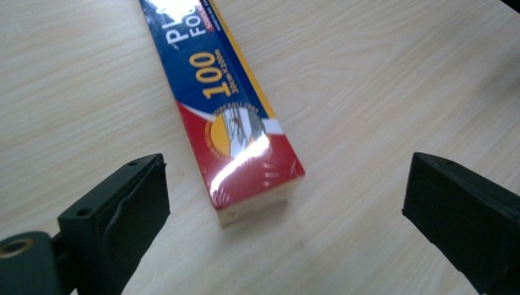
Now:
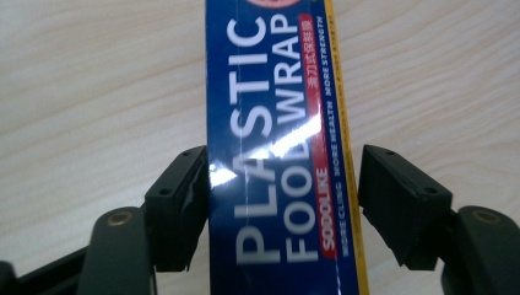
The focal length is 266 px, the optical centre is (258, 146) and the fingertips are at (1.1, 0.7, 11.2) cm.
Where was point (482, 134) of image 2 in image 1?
[329, 51]
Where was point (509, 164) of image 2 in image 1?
[348, 63]
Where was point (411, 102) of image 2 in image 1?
[281, 39]
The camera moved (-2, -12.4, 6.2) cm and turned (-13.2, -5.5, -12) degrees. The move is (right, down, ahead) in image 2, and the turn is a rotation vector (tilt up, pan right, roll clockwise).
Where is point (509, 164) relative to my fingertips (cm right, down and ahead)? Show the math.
In image 1: (348, 63)
Lens distortion: small
With the camera's turn undone = (348, 63) rotated by (13.2, 5.5, 12) degrees = (413, 12)
Disparity in y = 12 - 164 = -152 px
Pixels from centre = 12 - 146 = -134 px
Depth = (focal length * move down - pixels from centre * move ahead) / disparity = (266 * (-12.4) - (-134) * 6.2) / (-152) = (-3298.4 - (-830.8)) / (-152) = -2467.6 / (-152) = 16.2 cm
Right of the camera = (x - centre x) * depth / focal length = (509 - 258) * 16.2 / 266 = 15.3 cm
Down from the camera = (y - centre y) * depth / focal length = (164 - 146) * 16.2 / 266 = 1.1 cm
From the fingertips = (right, down, depth) - fingertips = (15.3, 1.1, 16.2) - (1.1, 0.7, 11.2) = (14.2, 0.4, 5.0) cm
Would closing now pinch that exact spot? no
